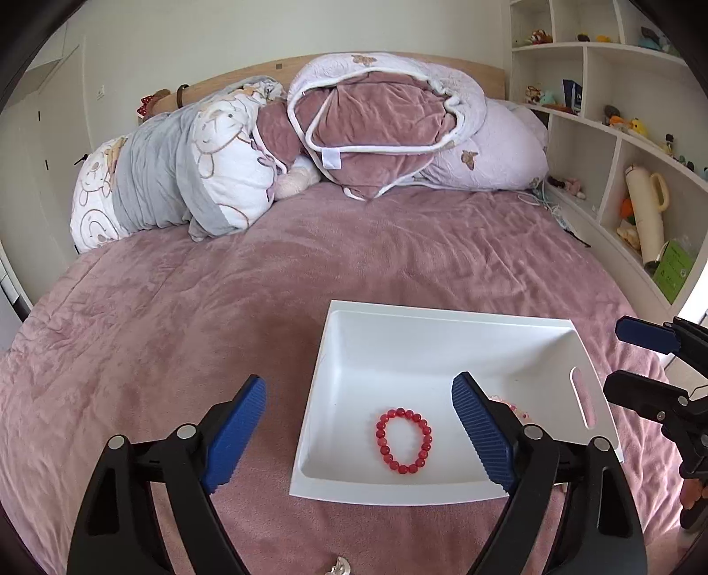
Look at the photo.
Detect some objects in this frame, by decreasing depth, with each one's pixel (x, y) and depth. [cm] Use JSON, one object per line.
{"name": "white plastic tray", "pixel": [372, 359], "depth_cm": 30.5}
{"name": "red bead bracelet", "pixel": [388, 458], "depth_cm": 24.3}

